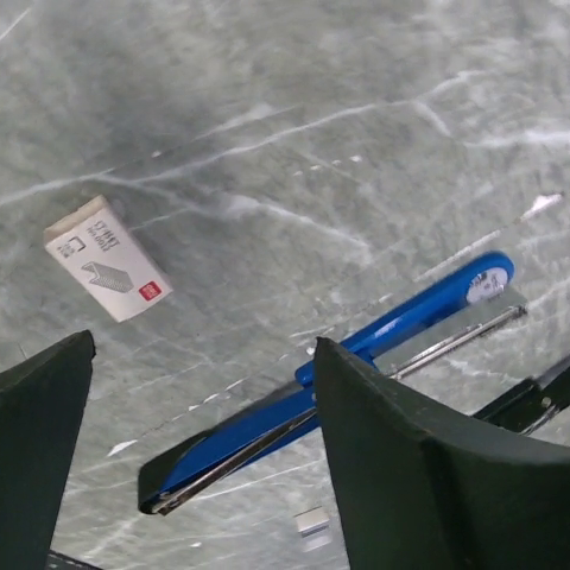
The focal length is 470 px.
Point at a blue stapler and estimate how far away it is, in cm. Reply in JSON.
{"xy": [176, 475], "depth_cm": 30.8}
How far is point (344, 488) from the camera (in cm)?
11.1
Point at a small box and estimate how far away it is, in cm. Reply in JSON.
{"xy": [94, 246], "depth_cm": 19.5}
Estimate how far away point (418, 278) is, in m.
0.284
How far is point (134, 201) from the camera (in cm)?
20.5
